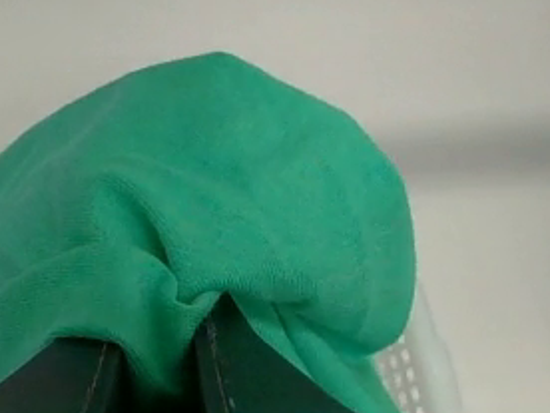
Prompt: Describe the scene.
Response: A crumpled cloth fills much of the view, bunched up near two dark gripper fingers at the bottom edge. Part of a white basket with small holes shows behind it at the lower right. The background is a plain, pale surface with a soft grey shadow on the right.

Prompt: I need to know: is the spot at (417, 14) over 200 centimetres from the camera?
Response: No.

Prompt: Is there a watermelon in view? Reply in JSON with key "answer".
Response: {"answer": "no"}

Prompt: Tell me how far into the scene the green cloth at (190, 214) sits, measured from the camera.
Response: 11.9 centimetres.

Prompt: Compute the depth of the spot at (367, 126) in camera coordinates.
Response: 60.3 centimetres.

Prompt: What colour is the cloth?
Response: The cloth is green.

